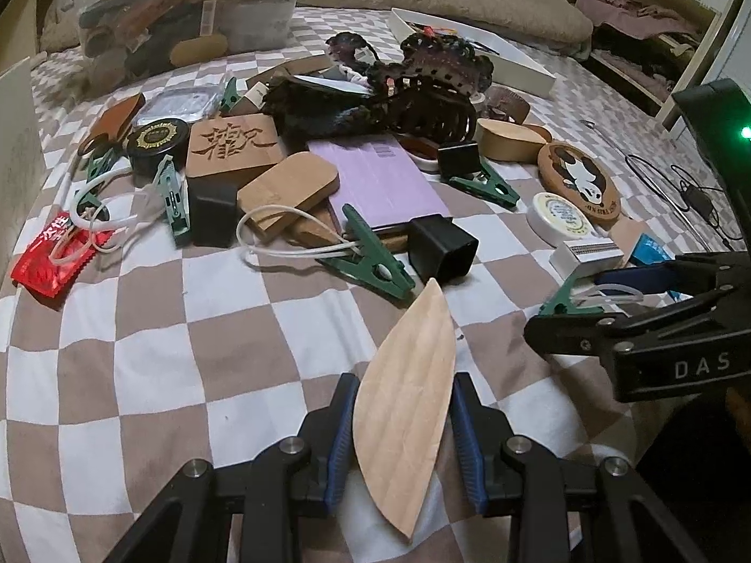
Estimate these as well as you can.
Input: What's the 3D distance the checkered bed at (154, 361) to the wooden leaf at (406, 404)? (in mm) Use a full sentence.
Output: Measured in 3D, the distance from the checkered bed to the wooden leaf is 100 mm.
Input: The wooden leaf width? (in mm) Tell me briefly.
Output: Measured across, the wooden leaf comes to 30 mm.
